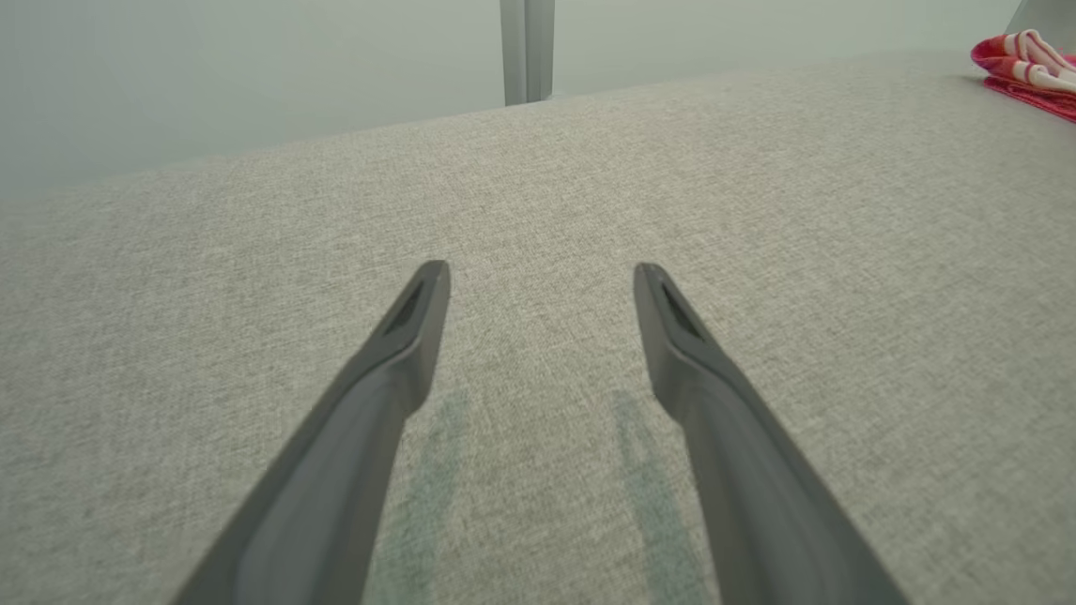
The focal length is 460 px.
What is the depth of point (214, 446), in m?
0.119
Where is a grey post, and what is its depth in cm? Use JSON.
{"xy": [527, 15], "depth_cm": 57.0}
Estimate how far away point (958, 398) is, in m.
0.128
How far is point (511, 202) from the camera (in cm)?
20.6
